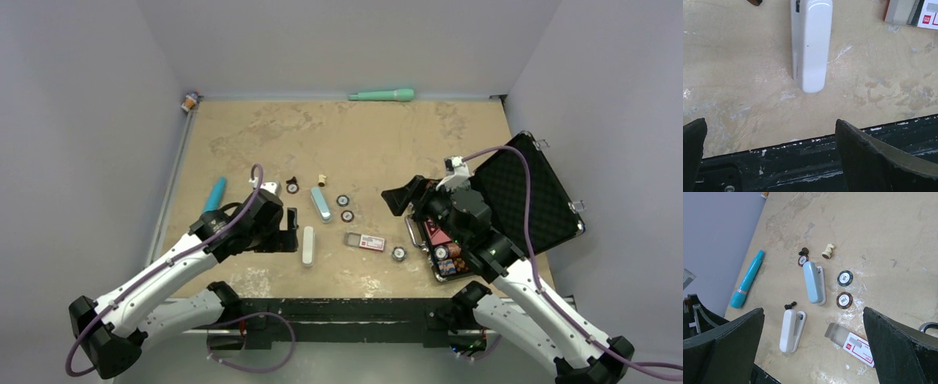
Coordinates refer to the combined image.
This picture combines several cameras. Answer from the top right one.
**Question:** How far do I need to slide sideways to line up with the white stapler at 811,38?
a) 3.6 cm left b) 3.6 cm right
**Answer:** b)

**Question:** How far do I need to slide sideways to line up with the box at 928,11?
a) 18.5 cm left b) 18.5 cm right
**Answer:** b)

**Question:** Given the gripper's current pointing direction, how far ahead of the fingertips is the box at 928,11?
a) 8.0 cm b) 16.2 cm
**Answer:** b)

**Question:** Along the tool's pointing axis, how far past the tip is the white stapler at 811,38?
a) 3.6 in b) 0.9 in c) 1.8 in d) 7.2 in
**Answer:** a)

